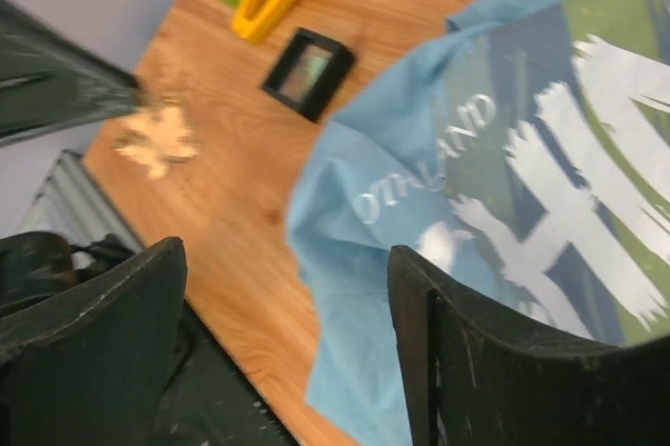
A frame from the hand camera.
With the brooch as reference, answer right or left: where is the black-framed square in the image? Right
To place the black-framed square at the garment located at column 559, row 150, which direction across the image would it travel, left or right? Right
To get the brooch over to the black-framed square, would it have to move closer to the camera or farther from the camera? Farther
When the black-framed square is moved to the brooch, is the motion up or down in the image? Down
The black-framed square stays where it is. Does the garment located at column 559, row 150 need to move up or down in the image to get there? Up
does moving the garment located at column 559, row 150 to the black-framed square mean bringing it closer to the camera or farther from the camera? Farther
